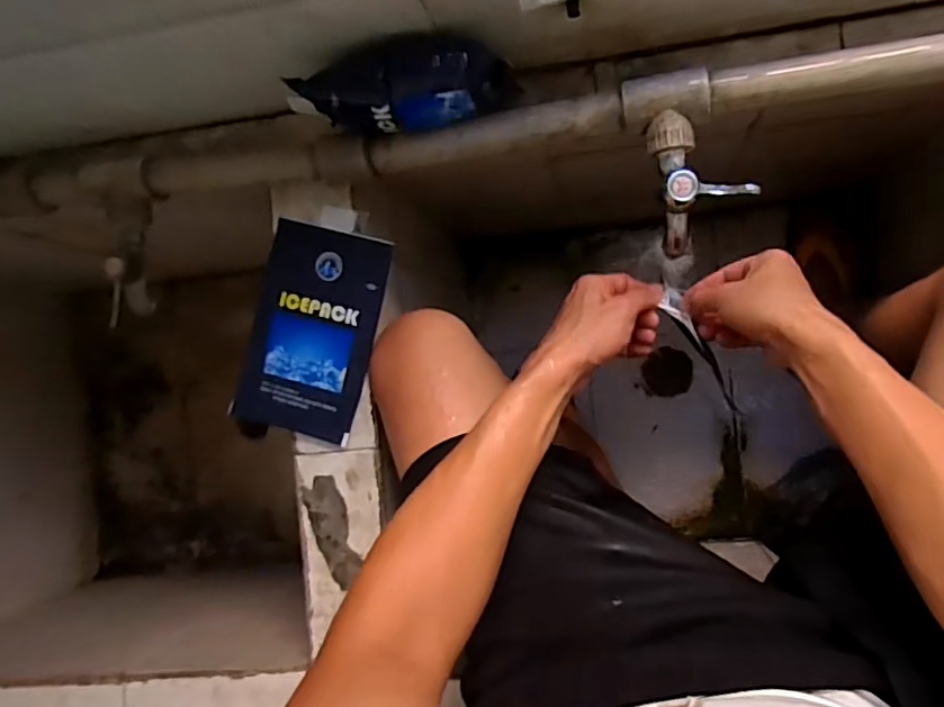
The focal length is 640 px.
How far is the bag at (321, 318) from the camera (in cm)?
58.5
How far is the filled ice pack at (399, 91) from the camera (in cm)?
48.1
